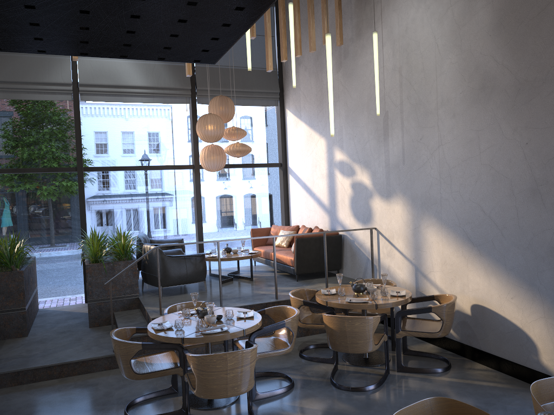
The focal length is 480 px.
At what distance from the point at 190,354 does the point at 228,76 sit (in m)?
6.75

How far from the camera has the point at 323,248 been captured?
769 centimetres

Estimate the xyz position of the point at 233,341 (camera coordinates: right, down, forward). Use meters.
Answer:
(-0.46, 1.41, 5.03)

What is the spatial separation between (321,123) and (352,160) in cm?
121

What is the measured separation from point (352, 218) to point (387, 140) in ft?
4.93

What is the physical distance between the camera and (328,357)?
5629mm

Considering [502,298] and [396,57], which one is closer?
[502,298]

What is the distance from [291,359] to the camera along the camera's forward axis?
5.63 meters

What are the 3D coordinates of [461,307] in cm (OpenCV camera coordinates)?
(210, 114, 547)

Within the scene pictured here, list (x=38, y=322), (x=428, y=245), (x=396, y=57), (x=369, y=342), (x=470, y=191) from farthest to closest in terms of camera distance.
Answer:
(x=38, y=322)
(x=396, y=57)
(x=428, y=245)
(x=470, y=191)
(x=369, y=342)

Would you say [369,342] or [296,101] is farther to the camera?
[296,101]

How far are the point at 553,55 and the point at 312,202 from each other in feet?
16.7

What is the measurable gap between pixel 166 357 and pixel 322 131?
16.5 ft

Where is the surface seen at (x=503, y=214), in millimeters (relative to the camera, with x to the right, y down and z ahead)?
(2293, 74, 4847)

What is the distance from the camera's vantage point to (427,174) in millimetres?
5879

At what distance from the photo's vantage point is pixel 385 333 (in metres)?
5.00

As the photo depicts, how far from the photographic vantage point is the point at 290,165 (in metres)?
9.68

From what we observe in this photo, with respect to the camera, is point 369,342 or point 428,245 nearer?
point 369,342

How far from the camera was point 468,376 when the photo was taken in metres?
4.89

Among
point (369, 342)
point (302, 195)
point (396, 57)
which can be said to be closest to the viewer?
point (369, 342)

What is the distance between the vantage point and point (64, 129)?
70.8ft

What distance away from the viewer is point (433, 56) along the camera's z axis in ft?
18.6

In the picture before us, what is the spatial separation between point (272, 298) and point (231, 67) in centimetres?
498
